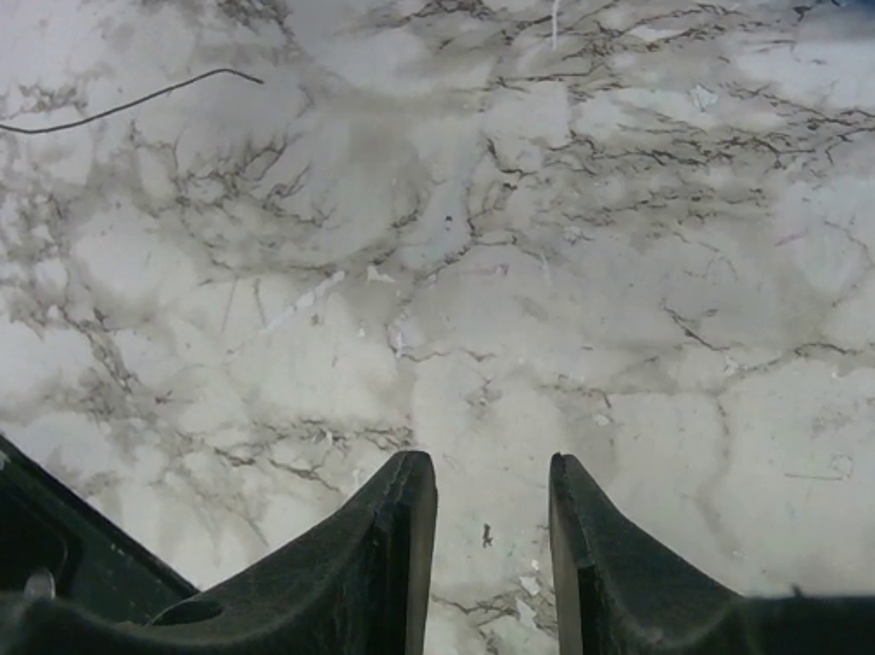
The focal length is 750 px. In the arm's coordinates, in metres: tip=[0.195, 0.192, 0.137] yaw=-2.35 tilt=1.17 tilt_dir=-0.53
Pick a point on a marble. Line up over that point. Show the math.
Marble: pixel (671, 216)
Where the gripper would land: (688, 503)
Error right in the picture ≈ 0.001 m
Error up in the picture ≈ 0.103 m
Picture right, in the arm's axes = (cos(yaw), sin(yaw)) = (cos(-2.35), sin(-2.35)) = (-0.703, -0.711)
Picture up, in the arm's axes = (-sin(yaw), cos(yaw)) = (0.711, -0.703)
Move = error right × picture right + error up × picture up = 0.001 × (-0.703, -0.711) + 0.103 × (0.711, -0.703) = (0.073, -0.073) m
Goal = tip + move = (0.195, 0.192) + (0.073, -0.073) = (0.268, 0.119) m
Distance to move = √(0.073² + (-0.073)²) = 0.103 m
Lined up before moving (within 0.02 m)? 0.103 ≥ 0.02, so no
